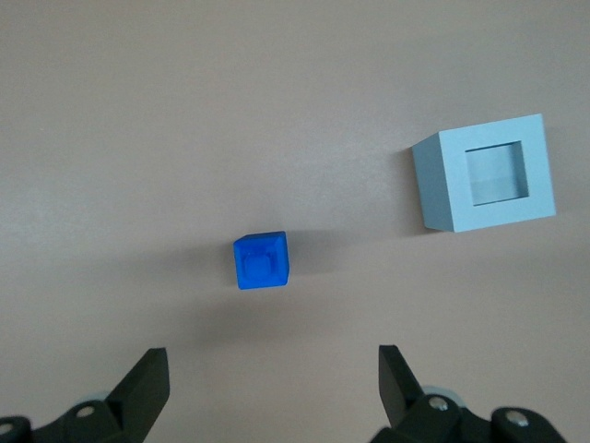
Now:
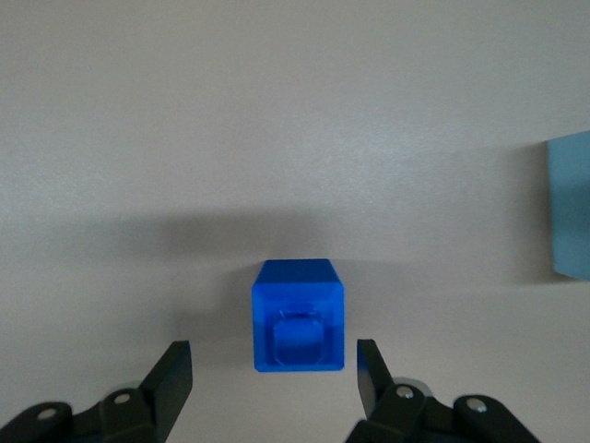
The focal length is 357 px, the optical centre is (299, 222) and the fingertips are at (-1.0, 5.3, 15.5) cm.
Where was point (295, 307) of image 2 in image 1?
[256, 251]
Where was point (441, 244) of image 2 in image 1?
[353, 216]
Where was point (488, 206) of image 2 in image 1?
[379, 190]
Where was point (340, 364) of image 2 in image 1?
[284, 281]
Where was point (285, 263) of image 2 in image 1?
[256, 234]
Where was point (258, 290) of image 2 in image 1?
[237, 244]
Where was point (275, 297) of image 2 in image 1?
[245, 247]
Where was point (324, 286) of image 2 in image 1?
[272, 239]
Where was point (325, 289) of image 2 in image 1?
[272, 240]
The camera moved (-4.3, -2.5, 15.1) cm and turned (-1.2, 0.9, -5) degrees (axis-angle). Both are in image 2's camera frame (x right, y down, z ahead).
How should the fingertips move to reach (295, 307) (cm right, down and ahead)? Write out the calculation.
Same point in image 1: (256, 251)
Lens distortion: small
Corrected for the turn = (256, 251) rotated by (1.2, -0.9, 5) degrees = (248, 239)
Disparity in y = 239 - 307 = -68 px
Pixels from centre = 239 - 222 = 17 px
Depth = (focal length · move down - pixels from centre · move ahead) / disparity = (357 · (-2.5) - 17 · 15.1) / (-68) = (-892.5 - 256.7) / (-68) = -1149.2 / (-68) = 16.9 cm
Right of the camera = (x - centre x) · depth / focal length = (295 - 299) · 16.9 / 357 = -0.2 cm
Down from the camera = (y - centre y) · depth / focal length = (307 - 222) · 16.9 / 357 = 4.0 cm
Offset = (right, down, depth) - fingertips = (-0.2, 4.0, 16.9) - (-1.0, 5.3, 15.5) = (0.8, -1.3, 1.4) cm
Is that point where the fingertips would close? no
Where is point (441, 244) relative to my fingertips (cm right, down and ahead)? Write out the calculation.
Same point in image 1: (353, 216)
Lens distortion: small
Corrected for the turn = (353, 216) rotated by (1.2, -0.9, 5) degrees = (348, 213)
Disparity in x = 348 - 441 = -93 px
Pixels from centre = 348 - 299 = 49 px
Depth = (focal length · move right - pixels from centre · move ahead) / disparity = (357 · (-4.3) - 49 · 15.1) / (-93) = (-1535.1 - 739.9) / (-93) = -2275 / (-93) = 24.5 cm
Right of the camera = (x - centre x) · depth / focal length = (441 - 299) · 24.5 / 357 = 9.7 cm
Down from the camera = (y - centre y) · depth / focal length = (244 - 222) · 24.5 / 357 = 1.5 cm
Offset = (right, down, depth) - fingertips = (9.7, 1.5, 24.5) - (-1.0, 5.3, 15.5) = (10.7, -3.8, 9.0) cm
Is that point where the fingertips would close? no
